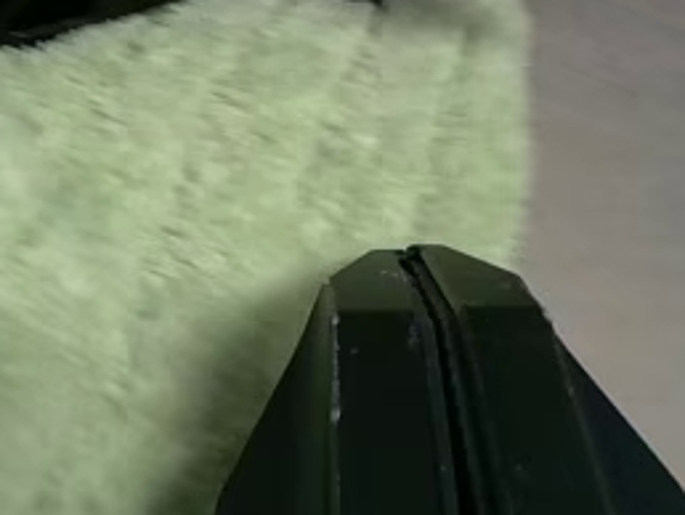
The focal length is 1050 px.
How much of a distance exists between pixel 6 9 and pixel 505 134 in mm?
69

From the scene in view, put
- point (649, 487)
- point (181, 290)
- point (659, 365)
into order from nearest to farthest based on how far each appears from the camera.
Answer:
point (649, 487), point (181, 290), point (659, 365)

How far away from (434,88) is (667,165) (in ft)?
0.185

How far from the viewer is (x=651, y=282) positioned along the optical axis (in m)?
0.157

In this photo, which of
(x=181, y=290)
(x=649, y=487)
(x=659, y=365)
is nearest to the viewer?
(x=649, y=487)

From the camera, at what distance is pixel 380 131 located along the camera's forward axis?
0.133 meters

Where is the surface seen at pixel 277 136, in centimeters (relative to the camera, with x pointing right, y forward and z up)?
(-0.8, 12.6, 1.5)

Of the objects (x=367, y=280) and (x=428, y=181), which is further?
(x=428, y=181)

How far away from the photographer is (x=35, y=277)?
95 mm

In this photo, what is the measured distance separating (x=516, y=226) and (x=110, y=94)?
5.4 centimetres

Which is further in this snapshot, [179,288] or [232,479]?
[179,288]

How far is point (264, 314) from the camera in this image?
0.102m

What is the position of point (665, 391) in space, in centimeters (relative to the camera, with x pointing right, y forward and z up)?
(4.2, 14.1, -1.8)

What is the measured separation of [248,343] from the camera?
9.9 cm

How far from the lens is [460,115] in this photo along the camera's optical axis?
14.5 cm

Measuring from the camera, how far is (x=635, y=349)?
14.5 cm

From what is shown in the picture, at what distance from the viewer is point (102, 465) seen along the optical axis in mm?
84

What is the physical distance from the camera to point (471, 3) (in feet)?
0.563

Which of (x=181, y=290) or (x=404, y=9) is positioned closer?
(x=181, y=290)

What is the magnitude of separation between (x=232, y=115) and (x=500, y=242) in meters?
0.036

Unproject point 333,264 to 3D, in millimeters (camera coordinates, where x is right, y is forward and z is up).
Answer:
(-1, 110, -1)

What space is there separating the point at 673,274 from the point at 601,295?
18 millimetres

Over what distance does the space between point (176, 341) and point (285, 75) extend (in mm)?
51
